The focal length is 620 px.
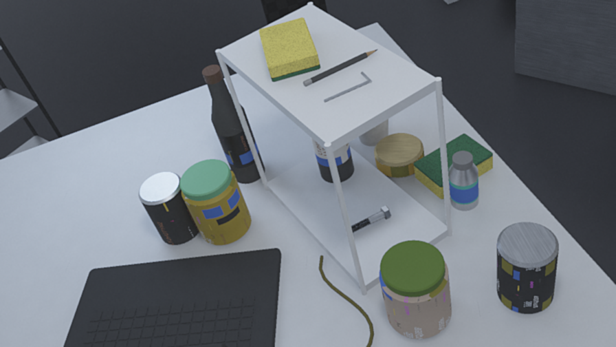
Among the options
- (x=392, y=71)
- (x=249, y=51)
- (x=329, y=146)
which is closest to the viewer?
(x=329, y=146)

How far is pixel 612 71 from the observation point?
2.283 metres

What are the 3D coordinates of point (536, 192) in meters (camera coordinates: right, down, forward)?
(0.768, 0.064, 2.084)

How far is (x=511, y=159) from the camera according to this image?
221.6cm

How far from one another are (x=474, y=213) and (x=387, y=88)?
31.4 cm

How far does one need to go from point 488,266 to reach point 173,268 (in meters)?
0.491

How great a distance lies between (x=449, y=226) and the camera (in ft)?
3.069

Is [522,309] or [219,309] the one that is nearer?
[522,309]

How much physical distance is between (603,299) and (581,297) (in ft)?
0.088

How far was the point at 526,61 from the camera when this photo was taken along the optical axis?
2486mm

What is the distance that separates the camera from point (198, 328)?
0.908 metres

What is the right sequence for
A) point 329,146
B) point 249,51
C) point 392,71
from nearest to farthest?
point 329,146
point 392,71
point 249,51

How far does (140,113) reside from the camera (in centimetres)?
136.8

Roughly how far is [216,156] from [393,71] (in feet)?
1.701

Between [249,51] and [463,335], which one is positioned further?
[249,51]

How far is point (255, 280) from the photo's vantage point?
3.124 feet

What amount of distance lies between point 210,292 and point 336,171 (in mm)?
338

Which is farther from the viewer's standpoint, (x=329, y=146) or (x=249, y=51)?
(x=249, y=51)

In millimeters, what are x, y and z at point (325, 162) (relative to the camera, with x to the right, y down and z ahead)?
(29, -19, 1034)

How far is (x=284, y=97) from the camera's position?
0.794m

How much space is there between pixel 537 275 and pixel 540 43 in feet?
6.065

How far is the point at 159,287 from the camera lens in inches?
38.65

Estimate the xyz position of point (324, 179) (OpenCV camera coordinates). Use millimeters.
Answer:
(28, 10, 1073)
